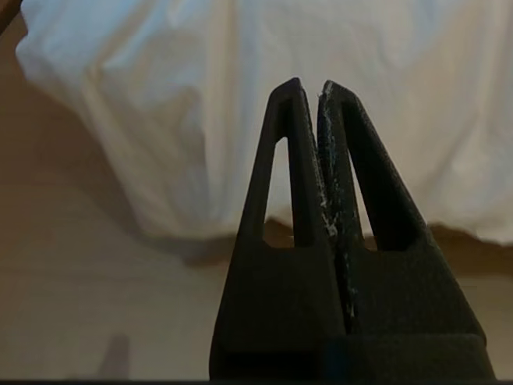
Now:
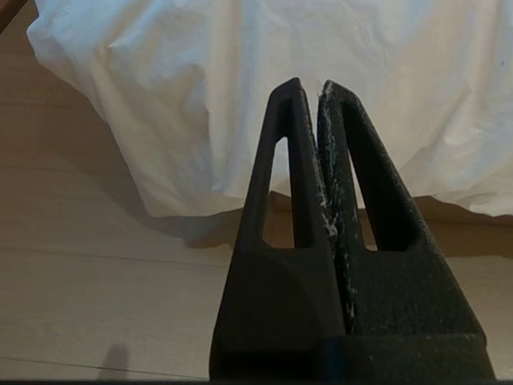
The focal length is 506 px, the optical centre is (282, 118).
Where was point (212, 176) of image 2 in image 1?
[209, 201]
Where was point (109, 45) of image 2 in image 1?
[101, 66]
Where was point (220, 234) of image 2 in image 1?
[218, 251]
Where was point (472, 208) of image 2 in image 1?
[481, 234]
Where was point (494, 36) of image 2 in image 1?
[505, 59]
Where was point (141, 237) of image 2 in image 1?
[137, 255]
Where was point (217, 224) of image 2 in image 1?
[215, 243]
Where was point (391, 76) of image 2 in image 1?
[397, 101]
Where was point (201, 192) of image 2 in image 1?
[198, 215]
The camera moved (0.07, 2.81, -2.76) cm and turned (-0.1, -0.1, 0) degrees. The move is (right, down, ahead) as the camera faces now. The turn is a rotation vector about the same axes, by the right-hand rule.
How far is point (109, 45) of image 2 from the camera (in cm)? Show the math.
In image 1: (101, 66)
Lens distortion: small
With the camera's turn undone = (101, 66) rotated by (0.1, 0.1, 0) degrees = (102, 65)
Disparity in y = 65 - 45 = 20 px
Pixels from centre = 65 - 118 = -53 px
Depth = (focal length × move down - pixels from centre × move ahead) / disparity = (506 × 2.81 - (-53) × (-2.76)) / 20 = (1421.86 - 146.28) / 20 = 1275.58 / 20 = 63.8 cm
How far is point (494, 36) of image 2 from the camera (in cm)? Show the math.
In image 1: (505, 59)
Lens distortion: small
With the camera's turn undone = (505, 59) rotated by (0.1, 0.1, 0) degrees = (506, 58)
Disparity in y = 58 - 36 = 22 px
Pixels from centre = 58 - 118 = -60 px
Depth = (focal length × move down - pixels from centre × move ahead) / disparity = (506 × 2.81 - (-60) × (-2.76)) / 22 = (1421.86 - 165.6) / 22 = 1256.26 / 22 = 57.1 cm
